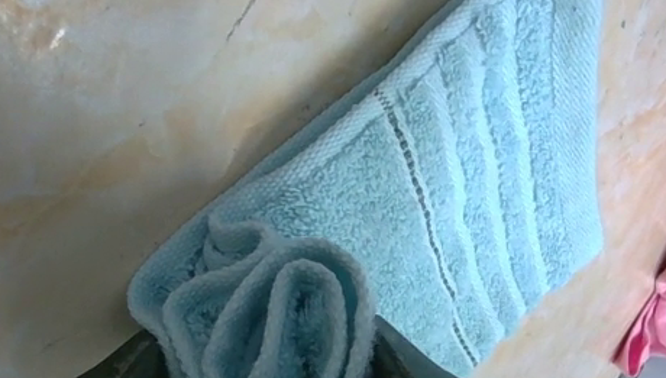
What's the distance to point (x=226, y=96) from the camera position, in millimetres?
132 millimetres
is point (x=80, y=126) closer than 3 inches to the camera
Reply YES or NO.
NO
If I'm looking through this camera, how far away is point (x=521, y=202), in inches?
8.7 inches
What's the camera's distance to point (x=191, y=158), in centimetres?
13.2 centimetres
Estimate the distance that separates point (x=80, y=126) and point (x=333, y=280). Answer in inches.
2.1 inches
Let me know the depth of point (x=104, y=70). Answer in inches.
4.3 inches
